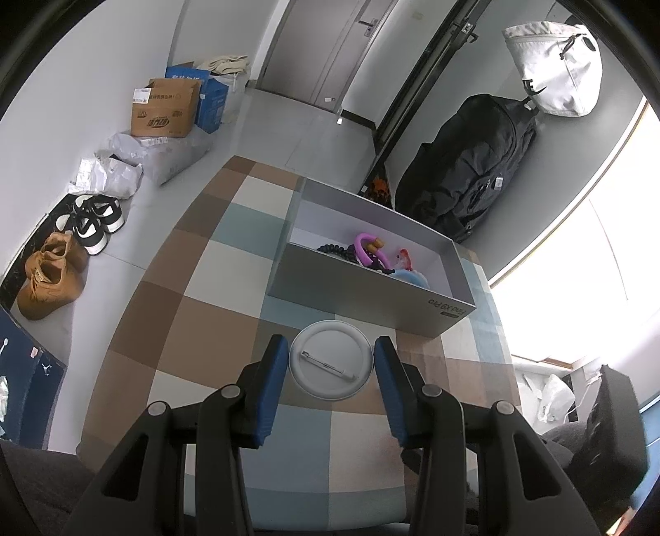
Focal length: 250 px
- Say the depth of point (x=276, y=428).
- approximately 14.5 cm
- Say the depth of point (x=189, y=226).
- approximately 21.0 cm
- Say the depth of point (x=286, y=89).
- approximately 186.7 cm
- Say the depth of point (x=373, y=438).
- approximately 16.4 cm
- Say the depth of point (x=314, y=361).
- approximately 11.6 cm
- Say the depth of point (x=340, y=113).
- approximately 203.2 cm
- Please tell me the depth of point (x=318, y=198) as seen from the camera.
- approximately 23.8 cm
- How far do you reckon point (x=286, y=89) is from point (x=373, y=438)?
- approximately 259.9 cm
